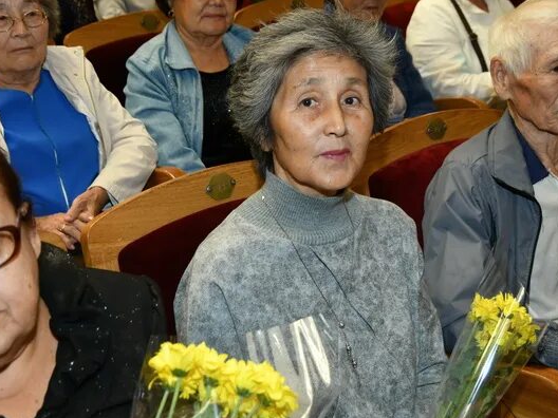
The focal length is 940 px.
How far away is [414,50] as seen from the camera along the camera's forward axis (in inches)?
146

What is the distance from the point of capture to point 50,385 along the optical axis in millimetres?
1373

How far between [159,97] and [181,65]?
0.40 ft

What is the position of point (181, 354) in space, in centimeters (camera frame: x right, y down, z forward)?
(-12, 18, 113)

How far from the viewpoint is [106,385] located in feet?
4.66

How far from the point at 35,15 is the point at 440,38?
1.68 metres

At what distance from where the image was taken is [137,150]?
8.95 ft

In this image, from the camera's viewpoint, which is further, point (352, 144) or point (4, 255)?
point (352, 144)

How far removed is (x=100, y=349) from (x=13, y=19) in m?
1.45

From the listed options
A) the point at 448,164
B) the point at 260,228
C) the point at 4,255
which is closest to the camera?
the point at 4,255

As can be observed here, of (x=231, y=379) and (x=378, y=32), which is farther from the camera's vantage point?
(x=378, y=32)

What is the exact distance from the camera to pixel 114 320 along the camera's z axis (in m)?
1.50

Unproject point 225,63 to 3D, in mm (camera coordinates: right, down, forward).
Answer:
(-177, -481, 3108)

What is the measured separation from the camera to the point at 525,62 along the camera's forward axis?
221 cm

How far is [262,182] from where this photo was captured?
6.65 feet

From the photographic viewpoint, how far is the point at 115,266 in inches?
71.4

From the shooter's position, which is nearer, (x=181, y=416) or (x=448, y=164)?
(x=181, y=416)

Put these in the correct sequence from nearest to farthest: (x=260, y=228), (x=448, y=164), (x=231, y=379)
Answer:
(x=231, y=379)
(x=260, y=228)
(x=448, y=164)

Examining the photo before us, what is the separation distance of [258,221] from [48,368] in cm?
49

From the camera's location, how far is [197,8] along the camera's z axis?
9.74ft

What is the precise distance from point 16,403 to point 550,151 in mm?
1377

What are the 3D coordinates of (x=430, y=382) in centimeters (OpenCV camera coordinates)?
(30, 34, 183)

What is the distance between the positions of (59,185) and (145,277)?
45.6 inches
